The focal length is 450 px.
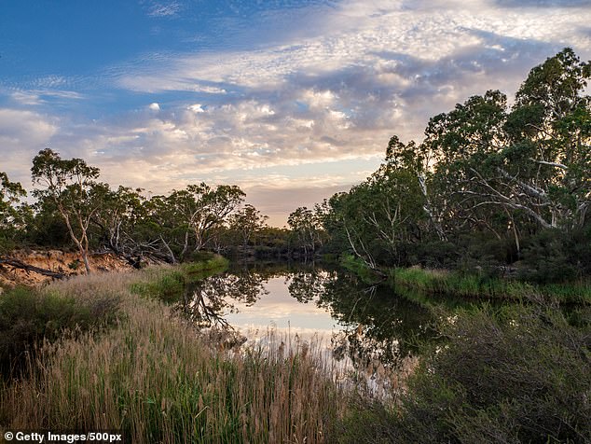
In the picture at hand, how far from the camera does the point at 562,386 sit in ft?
8.82

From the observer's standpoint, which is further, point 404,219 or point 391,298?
point 404,219

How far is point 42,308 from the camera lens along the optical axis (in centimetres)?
954

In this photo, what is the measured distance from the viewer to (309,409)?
220 inches

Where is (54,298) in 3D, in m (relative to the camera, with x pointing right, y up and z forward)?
(-5.52, -1.76, 10.26)

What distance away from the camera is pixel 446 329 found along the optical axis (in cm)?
383

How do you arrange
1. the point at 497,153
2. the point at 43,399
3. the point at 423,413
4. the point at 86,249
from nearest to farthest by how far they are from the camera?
the point at 423,413 → the point at 43,399 → the point at 497,153 → the point at 86,249

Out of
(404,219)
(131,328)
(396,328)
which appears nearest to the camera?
(131,328)

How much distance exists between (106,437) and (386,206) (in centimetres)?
3953

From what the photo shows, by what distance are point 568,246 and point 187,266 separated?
113 feet

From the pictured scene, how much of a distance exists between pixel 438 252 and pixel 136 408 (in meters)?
31.6

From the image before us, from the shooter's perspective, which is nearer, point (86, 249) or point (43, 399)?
point (43, 399)

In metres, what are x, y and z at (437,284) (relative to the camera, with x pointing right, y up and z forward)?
(9.79, -4.33, 30.84)

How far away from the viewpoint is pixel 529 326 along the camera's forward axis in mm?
3482

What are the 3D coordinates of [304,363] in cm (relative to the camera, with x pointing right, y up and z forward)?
(14, -216, 685)

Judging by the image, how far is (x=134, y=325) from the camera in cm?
1062

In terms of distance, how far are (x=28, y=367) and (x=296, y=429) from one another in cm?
620

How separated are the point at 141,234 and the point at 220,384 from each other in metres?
51.6

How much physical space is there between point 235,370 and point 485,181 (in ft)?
84.3

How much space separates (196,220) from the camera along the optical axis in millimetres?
54750

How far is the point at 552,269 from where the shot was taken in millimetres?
23375

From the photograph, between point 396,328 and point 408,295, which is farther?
point 408,295

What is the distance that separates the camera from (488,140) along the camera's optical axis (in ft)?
96.4
